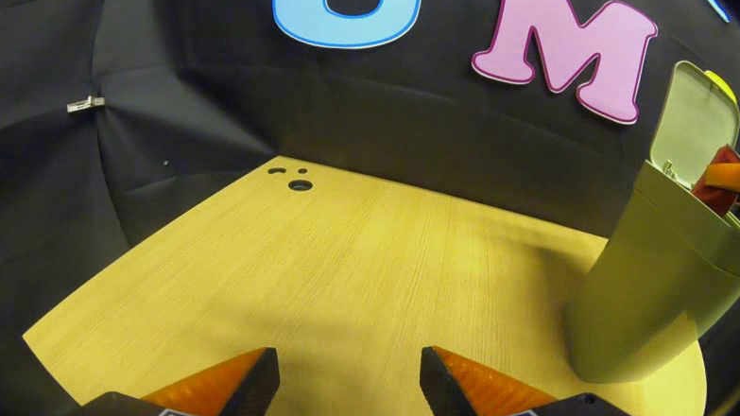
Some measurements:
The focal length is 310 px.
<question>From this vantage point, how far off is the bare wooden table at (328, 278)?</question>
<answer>42.7 centimetres</answer>
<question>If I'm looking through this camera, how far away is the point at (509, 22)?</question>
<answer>40.6 centimetres</answer>
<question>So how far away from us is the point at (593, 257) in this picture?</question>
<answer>57.2 centimetres</answer>
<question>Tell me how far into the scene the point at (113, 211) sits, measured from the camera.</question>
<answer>59.2 centimetres</answer>
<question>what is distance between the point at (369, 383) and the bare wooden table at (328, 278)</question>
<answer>18.9 centimetres</answer>
